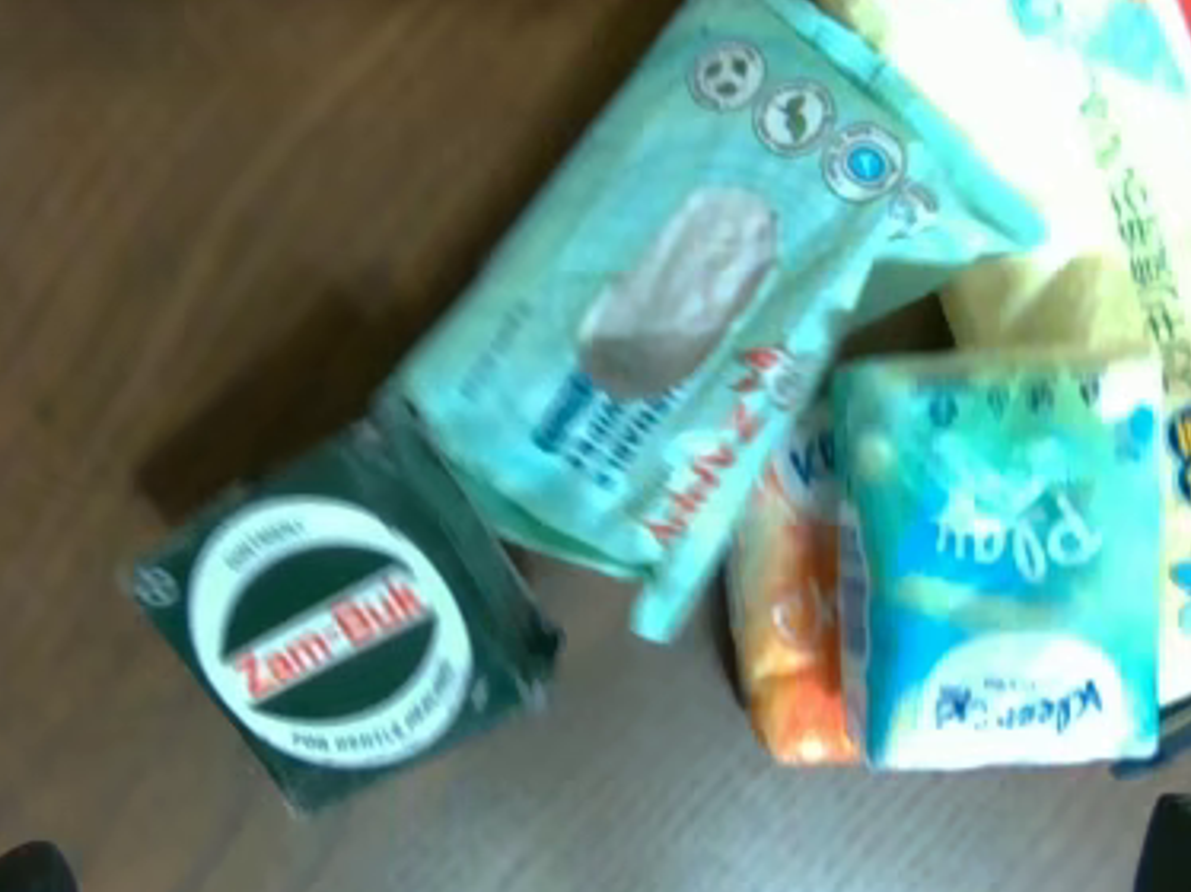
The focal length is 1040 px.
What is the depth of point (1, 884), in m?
0.083
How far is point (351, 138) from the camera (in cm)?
21.9
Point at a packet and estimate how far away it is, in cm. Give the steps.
Pixel: (765, 183)
Edges: (487, 520), (894, 77)
Apparent size = √((894 − 487)² + (520 − 77)²) = 602 px
Physical size ≈ 11.8 cm
Depth = focal length × physical size ÷ apparent size = 1040 × 11.8 ÷ 602 = 20.4 cm
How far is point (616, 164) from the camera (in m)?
0.205
